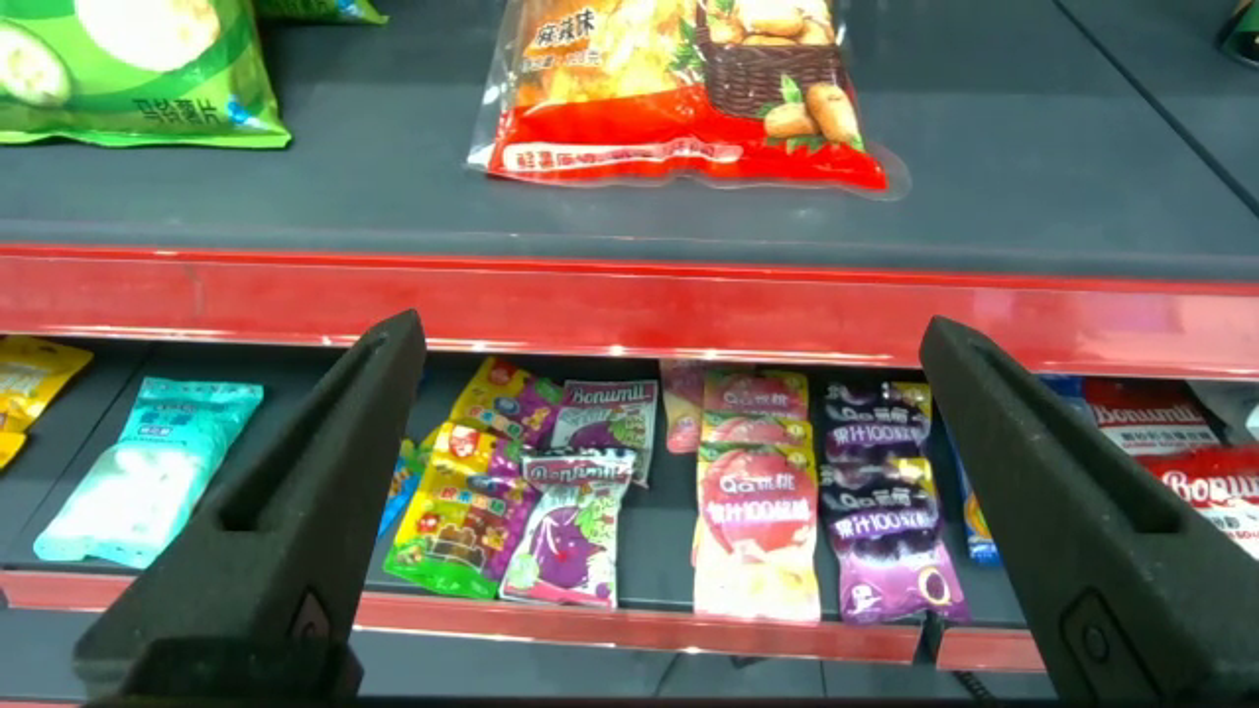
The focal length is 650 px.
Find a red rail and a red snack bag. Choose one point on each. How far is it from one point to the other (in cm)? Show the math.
Red rail: pixel (630, 295), depth ≈ 26.4 cm
Red snack bag: pixel (677, 89), depth ≈ 27.3 cm
Difference across the image ≈ 9.1 cm
Depth difference = 27.3 - 26.4 = 0.9 cm
Total distance = √(difference across the image² + depth difference²) = √(9.1² + 0.9²) = 9.1 cm
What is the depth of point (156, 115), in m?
0.31
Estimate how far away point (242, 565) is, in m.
0.07
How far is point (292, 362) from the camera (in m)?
0.74
